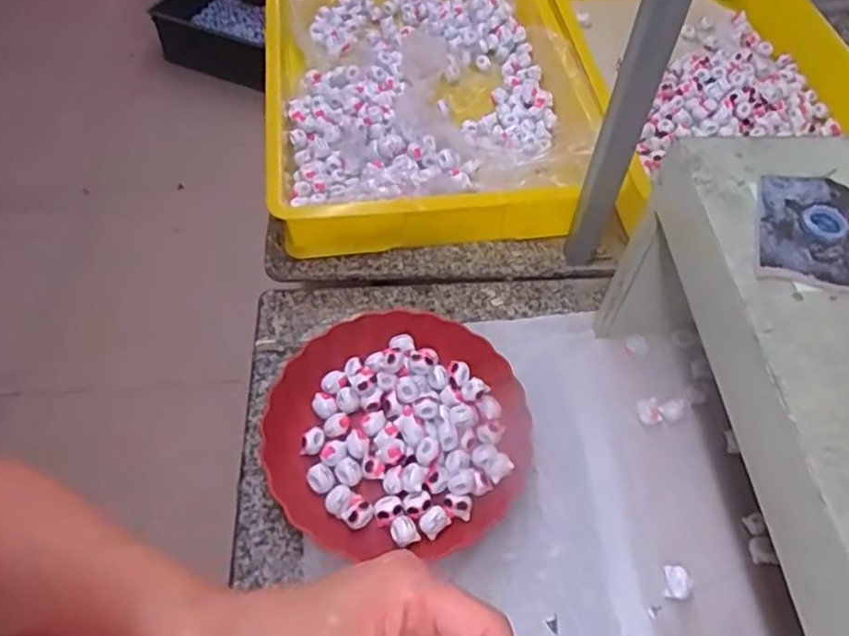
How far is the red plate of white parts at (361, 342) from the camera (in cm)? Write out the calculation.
Opposite edges: (259, 431), (531, 431)
Real size: about 26.5 cm
Apparent size = 531 - 259 = 272 px
Focal length: about 650 px
Distance = focal length * real size / apparent size = 650 * 26.5 / 272 = 63.3 cm
